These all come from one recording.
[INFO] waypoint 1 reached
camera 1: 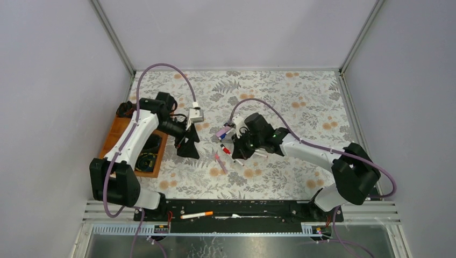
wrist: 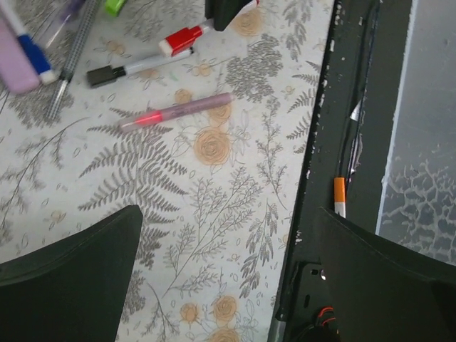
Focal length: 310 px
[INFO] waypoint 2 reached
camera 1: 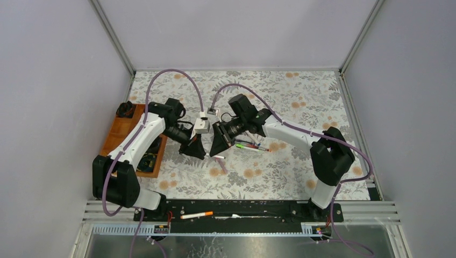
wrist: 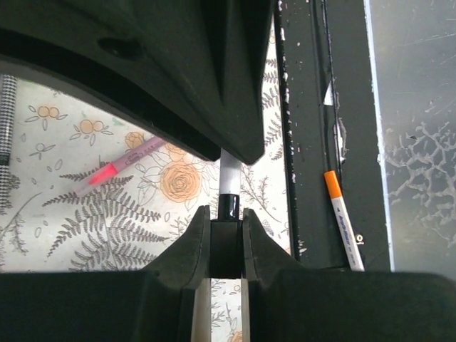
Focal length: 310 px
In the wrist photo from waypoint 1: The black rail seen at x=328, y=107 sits 37.6 centimeters from the camera.
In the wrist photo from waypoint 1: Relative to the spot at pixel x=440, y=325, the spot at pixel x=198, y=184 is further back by 25.9 centimeters.
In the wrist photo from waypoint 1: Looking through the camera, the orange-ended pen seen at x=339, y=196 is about 37.0 centimeters away.
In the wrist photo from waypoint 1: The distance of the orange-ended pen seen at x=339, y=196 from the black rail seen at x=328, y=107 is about 11.0 centimeters.
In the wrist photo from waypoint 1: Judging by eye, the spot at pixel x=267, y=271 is 34.7 centimeters from the camera.
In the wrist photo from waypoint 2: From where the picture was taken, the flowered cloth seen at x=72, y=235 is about 26.8 centimeters away.
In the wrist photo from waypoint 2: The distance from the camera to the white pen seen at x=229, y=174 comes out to 12.9 centimeters.
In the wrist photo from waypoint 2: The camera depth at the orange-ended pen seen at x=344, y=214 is 33.4 centimeters.
